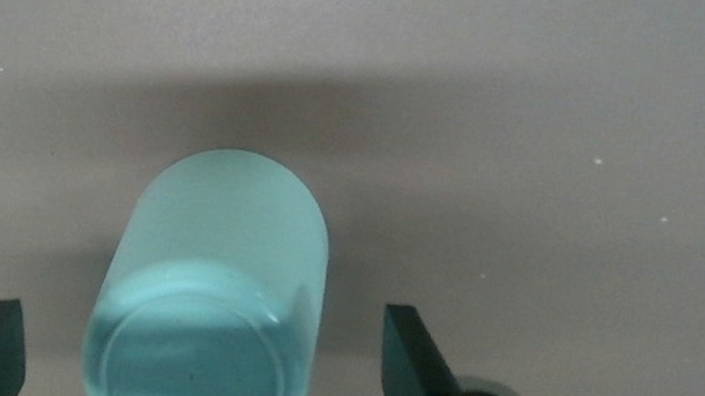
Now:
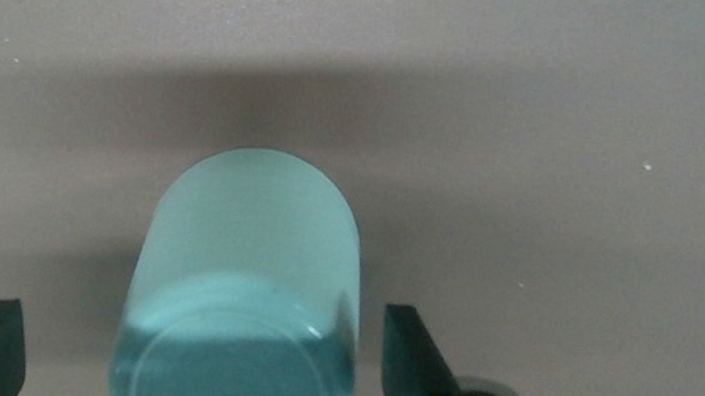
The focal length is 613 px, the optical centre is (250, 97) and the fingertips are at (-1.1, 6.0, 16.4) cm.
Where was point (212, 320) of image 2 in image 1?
[176, 305]
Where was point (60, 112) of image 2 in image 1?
[43, 118]
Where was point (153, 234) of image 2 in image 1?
[129, 230]
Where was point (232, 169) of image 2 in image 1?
[205, 168]
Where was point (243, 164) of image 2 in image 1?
[216, 164]
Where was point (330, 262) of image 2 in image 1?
[293, 254]
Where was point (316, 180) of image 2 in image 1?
[285, 179]
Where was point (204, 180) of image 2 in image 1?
[177, 179]
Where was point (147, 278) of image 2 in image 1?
[117, 268]
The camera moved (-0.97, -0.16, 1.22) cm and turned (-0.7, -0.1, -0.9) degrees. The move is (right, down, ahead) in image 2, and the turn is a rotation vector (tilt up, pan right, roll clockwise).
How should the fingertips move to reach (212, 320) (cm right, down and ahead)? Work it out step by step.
Match in image 1: (176, 305)
Lens distortion: small
Corrected for the turn = (176, 305) rotated by (0.7, 0.1, 0.9) degrees = (174, 295)
Disparity in x = 174 - 212 = -38 px
Pixels from centre = 174 - 250 = -76 px
Depth = (focal length · move right - pixels from centre · move ahead) / disparity = (613 · (-0.97) - (-76) · 1.22) / (-38) = (-594.61 - (-92.72)) / (-38) = -501.89 / (-38) = 13.2 cm
Right of the camera = (x - centre x) · depth / focal length = (212 - 250) · 13.2 / 613 = -0.8 cm
Down from the camera = (y - centre y) · depth / focal length = (320 - 97) · 13.2 / 613 = 4.8 cm
Offset = (right, down, depth) - fingertips = (-0.8, 4.8, 13.2) - (-1.1, 6.0, 16.4) = (0.3, -1.2, -3.2) cm
If I closed now, would that point be between the fingertips? maybe
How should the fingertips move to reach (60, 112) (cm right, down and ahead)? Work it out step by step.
Match in image 1: (43, 118)
Lens distortion: small
Corrected for the turn = (43, 118) rotated by (0.7, 0.1, 0.9) degrees = (44, 107)
Disparity in x = 44 - 60 = -16 px
Pixels from centre = 44 - 250 = -206 px
Depth = (focal length · move right - pixels from centre · move ahead) / disparity = (613 · (-0.97) - (-206) · 1.22) / (-16) = (-594.61 - (-251.32)) / (-16) = -343.29 / (-16) = 21.5 cm
Right of the camera = (x - centre x) · depth / focal length = (60 - 250) · 21.5 / 613 = -6.7 cm
Down from the camera = (y - centre y) · depth / focal length = (112 - 97) · 21.5 / 613 = 0.5 cm
Offset = (right, down, depth) - fingertips = (-6.7, 0.5, 21.5) - (-1.1, 6.0, 16.4) = (-5.6, -5.5, 5.1) cm
If I closed now, would that point be between the fingertips? no
